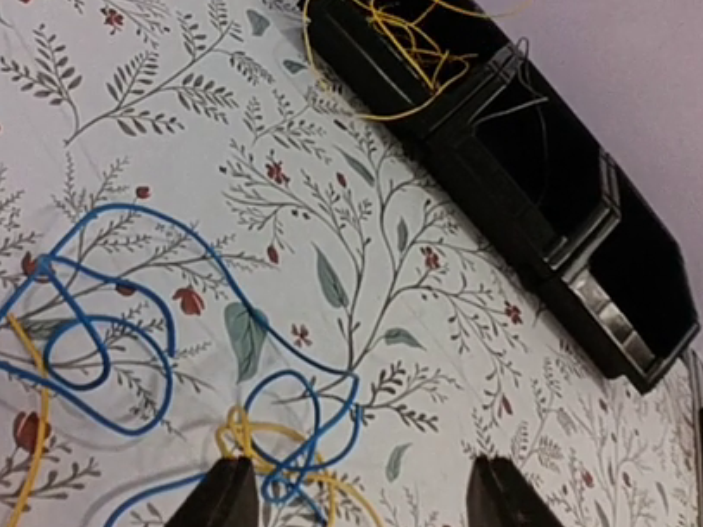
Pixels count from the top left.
### Report fingertip-to-divided black tray at x=544, y=152 range. [inches]
I'd put it at 17.2 in.

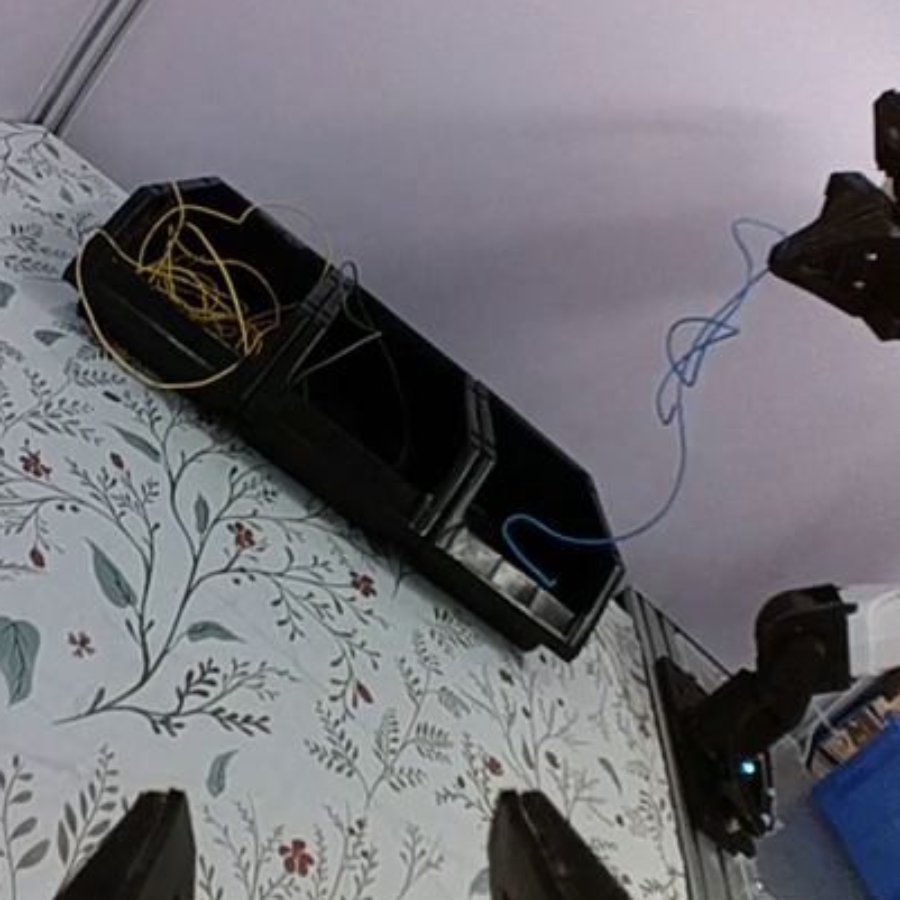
### Report fingertip-to-black bin at x=144, y=324 range. [inches]
I'd put it at 13.2 in.

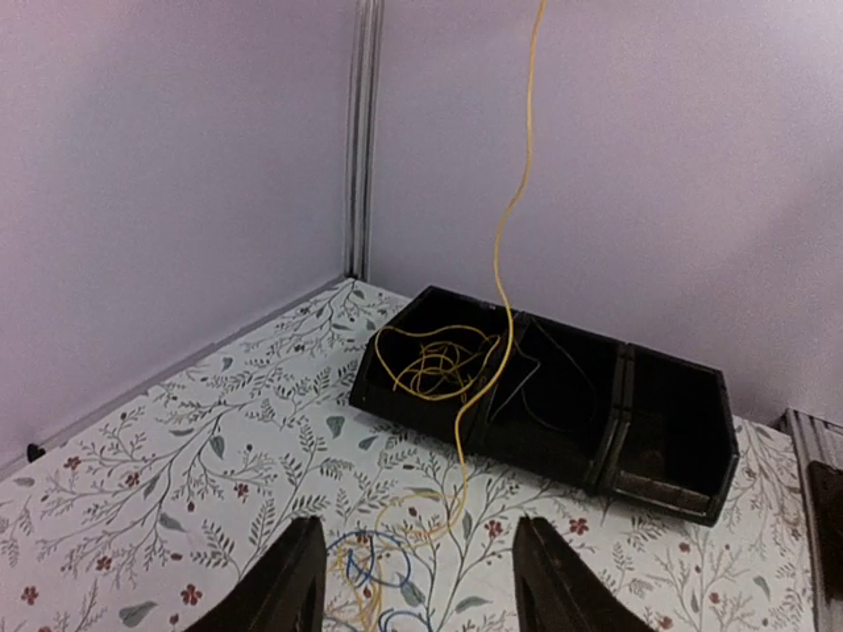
### Report fingertip-to-black three-compartment tray at x=642, y=433 range. [inches]
I'd put it at 17.2 in.

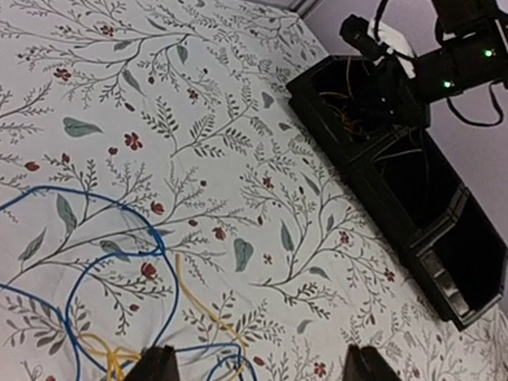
### Report fingertip-to-divided black tray at x=441, y=234 range. [inches]
I'd put it at 17.0 in.

